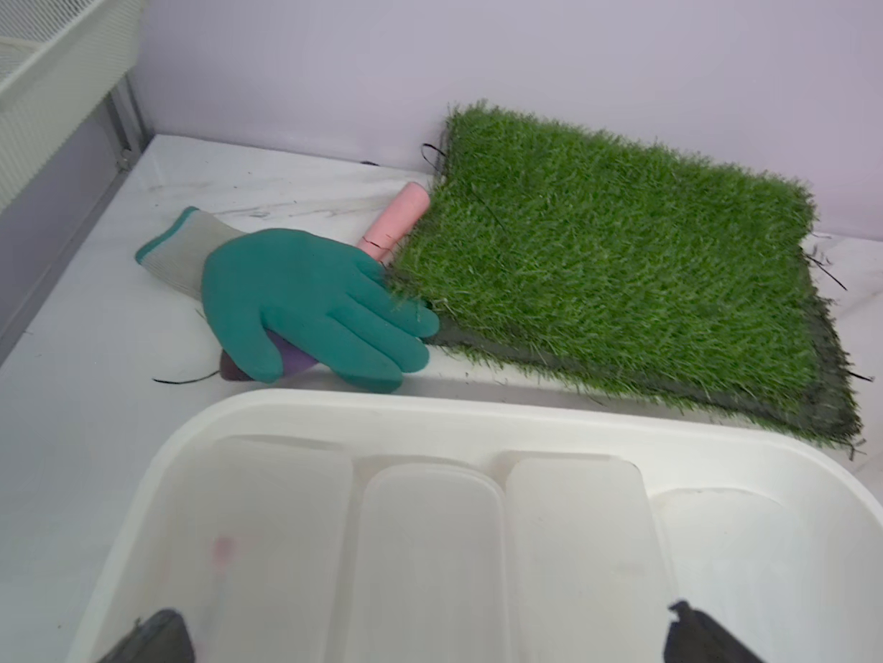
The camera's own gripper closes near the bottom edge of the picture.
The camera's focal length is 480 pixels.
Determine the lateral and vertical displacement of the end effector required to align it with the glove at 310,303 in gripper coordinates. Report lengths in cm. 8.7 cm to the left; 2.7 cm down.
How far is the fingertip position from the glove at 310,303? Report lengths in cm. 26.7 cm.
